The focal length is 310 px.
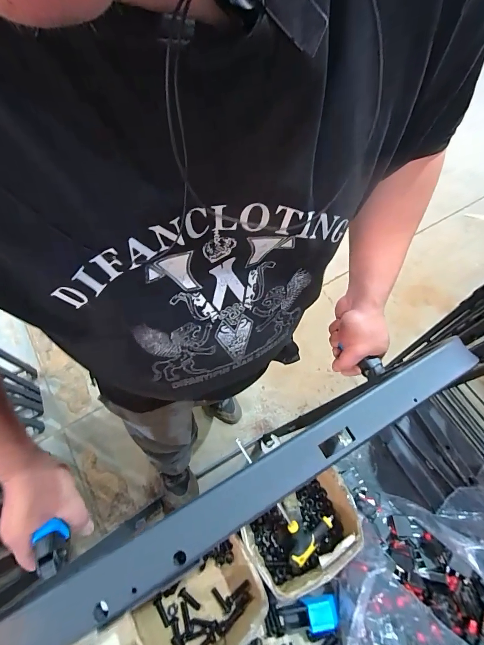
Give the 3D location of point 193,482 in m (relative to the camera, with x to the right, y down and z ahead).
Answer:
(-0.182, 0.575, 1.104)

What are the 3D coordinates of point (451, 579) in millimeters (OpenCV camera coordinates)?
(291, 360, 452)

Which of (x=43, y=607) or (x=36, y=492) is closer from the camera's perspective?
(x=43, y=607)

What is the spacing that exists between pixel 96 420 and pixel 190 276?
129.8cm

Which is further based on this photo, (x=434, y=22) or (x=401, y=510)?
(x=401, y=510)

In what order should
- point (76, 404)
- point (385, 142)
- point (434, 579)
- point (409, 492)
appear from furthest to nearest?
point (76, 404)
point (409, 492)
point (434, 579)
point (385, 142)

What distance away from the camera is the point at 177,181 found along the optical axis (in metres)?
0.184

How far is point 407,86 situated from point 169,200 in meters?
0.174

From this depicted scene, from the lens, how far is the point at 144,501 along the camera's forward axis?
1158 millimetres

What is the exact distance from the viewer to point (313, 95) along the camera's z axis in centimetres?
17.6

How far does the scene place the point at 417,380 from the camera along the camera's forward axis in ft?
0.895

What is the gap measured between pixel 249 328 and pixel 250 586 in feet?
1.285

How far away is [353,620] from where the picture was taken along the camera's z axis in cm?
40.1

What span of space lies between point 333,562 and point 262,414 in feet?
3.075

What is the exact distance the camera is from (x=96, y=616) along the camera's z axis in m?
0.178

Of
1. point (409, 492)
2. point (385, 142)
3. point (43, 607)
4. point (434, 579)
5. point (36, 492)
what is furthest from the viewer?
point (409, 492)

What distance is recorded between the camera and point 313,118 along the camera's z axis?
0.611ft

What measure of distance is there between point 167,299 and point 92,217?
8.5 centimetres

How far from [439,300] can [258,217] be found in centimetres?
204.4

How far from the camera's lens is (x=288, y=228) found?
0.781 ft

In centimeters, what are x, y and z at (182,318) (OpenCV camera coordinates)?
(-5.3, -0.4, 26.6)

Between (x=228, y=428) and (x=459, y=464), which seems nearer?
(x=459, y=464)

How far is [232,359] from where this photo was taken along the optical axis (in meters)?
0.326
